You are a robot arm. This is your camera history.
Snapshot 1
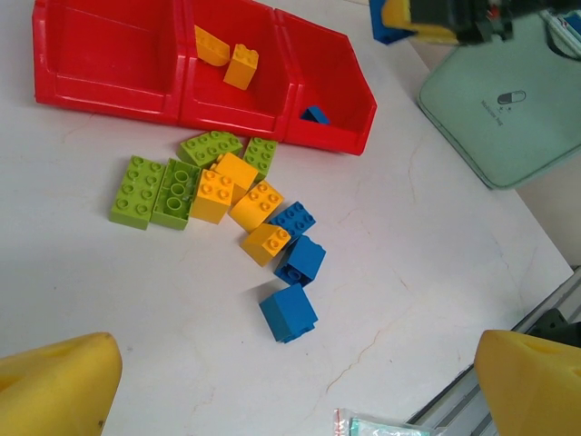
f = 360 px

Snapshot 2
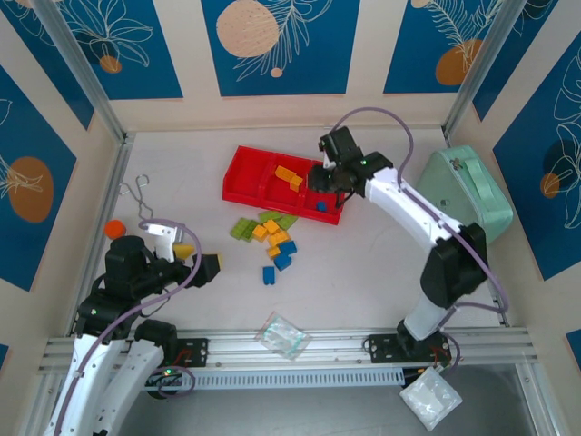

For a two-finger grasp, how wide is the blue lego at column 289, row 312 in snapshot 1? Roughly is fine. 4 cm
